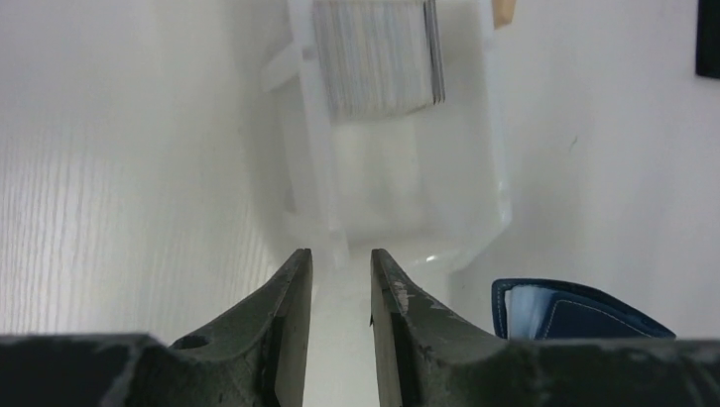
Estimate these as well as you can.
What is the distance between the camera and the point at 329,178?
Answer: Looking through the camera, the point at 329,178 is about 0.211 metres away.
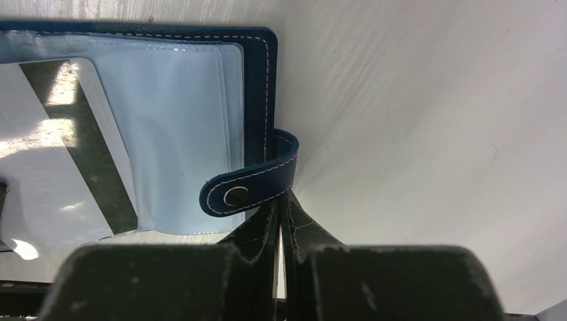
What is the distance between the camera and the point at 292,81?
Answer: Looking through the camera, the point at 292,81 is about 0.115 metres away.
